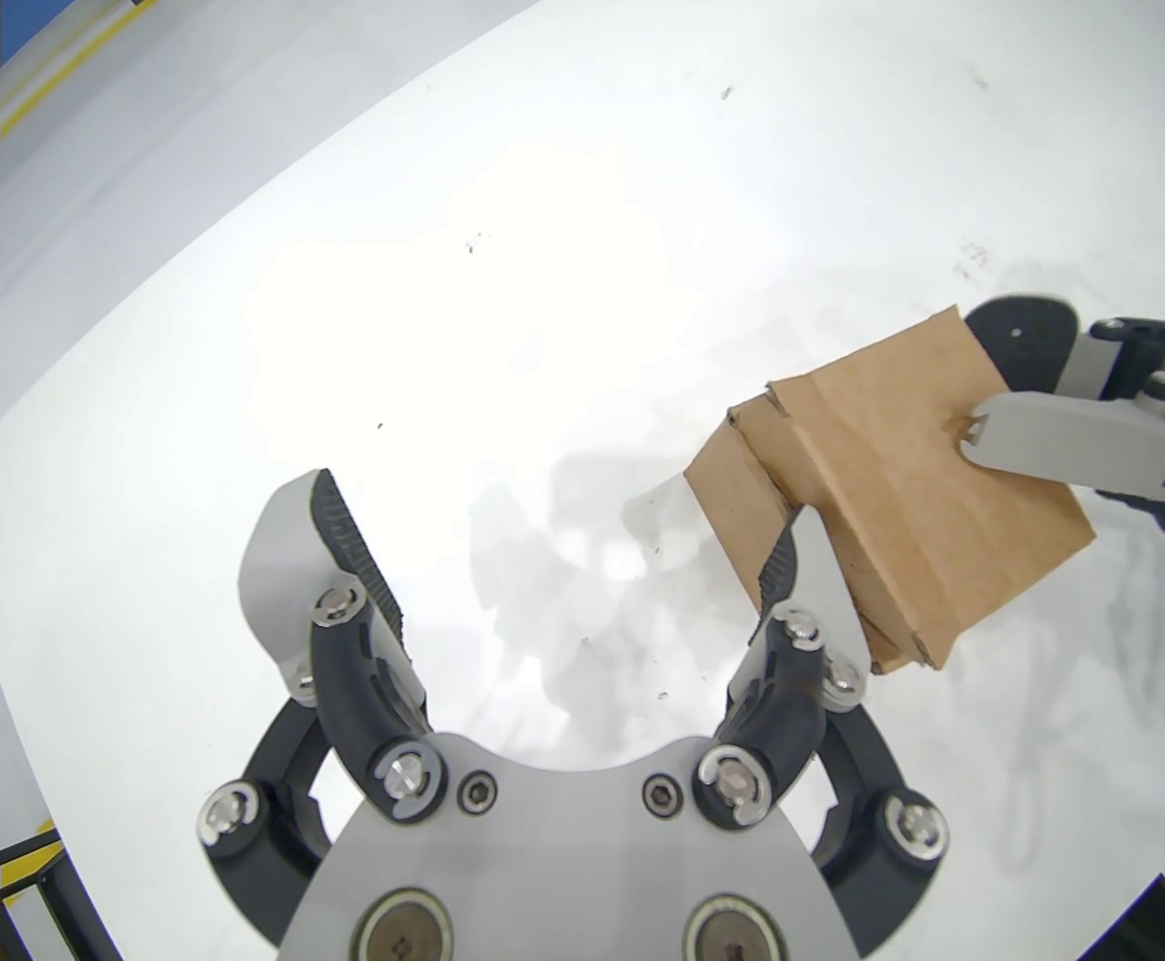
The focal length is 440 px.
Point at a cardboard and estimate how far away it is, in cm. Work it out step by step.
Position in the image: (936, 539)
Opposite edges: (806, 374), (963, 630)
Span in the image = √((963 - 806)² + (630 - 374)²) = 300 px
Real span ≈ 8.0 cm
Distance from the camera = focal length · real span / span in the image = 440 · 8.0 / 300 = 11.7 cm
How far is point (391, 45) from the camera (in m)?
1.182
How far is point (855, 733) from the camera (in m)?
0.078
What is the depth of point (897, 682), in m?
0.183
